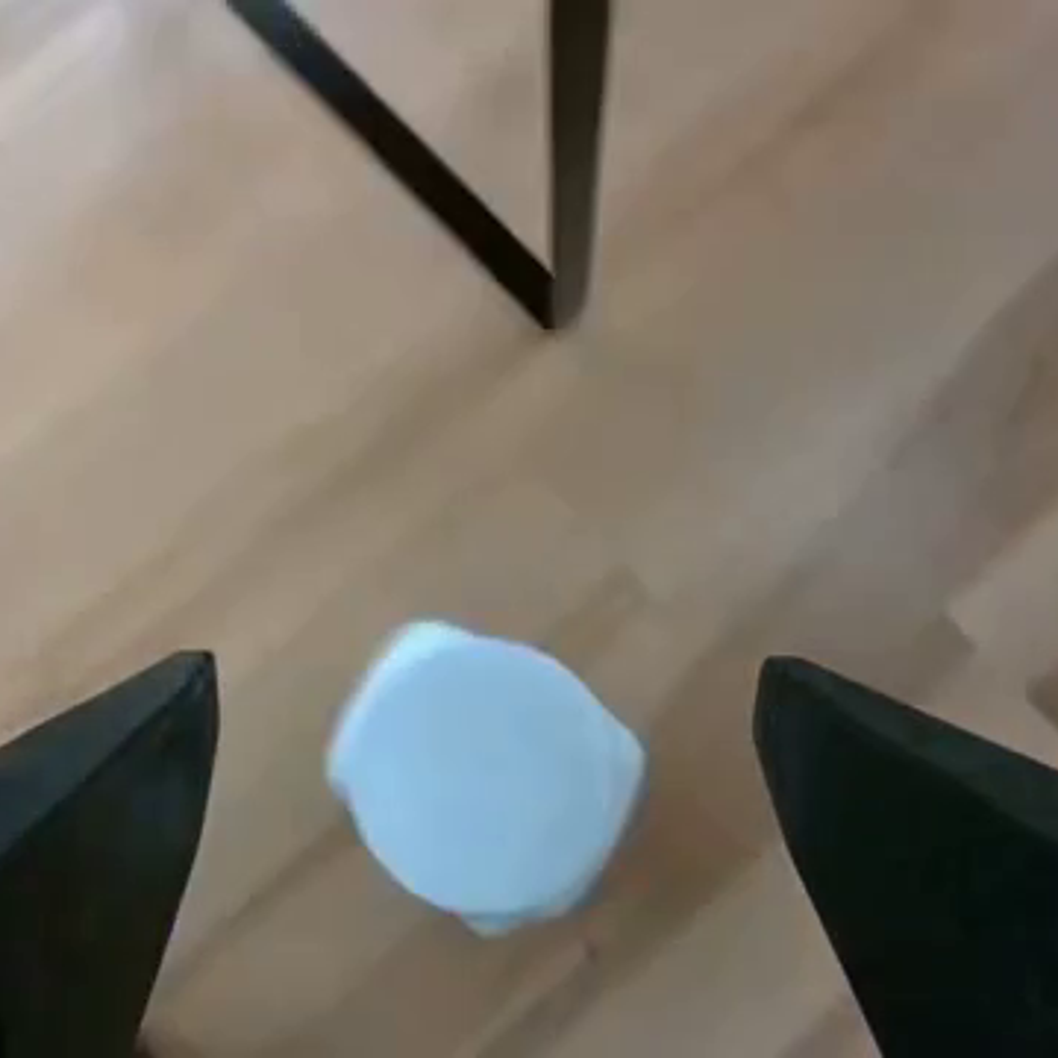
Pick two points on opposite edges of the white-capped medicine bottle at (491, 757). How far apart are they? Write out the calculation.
True span ≈ 4.4 cm
Opposite edges: (411, 891), (552, 657)
Span in the image = √((552 - 411)² + (891 - 657)²) = 273 px
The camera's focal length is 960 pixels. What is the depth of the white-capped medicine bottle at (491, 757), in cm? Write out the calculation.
Distance = focal length × true span / span in the image = 960 × 4.4 / 273 = 15.5 cm
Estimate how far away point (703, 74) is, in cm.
25.3
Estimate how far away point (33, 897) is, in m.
0.064
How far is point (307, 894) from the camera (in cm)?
22.3
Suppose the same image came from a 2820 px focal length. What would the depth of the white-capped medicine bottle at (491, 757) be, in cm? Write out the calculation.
Distance = focal length × true span / span in the image = 2820 × 4.4 / 273 = 45.5 cm
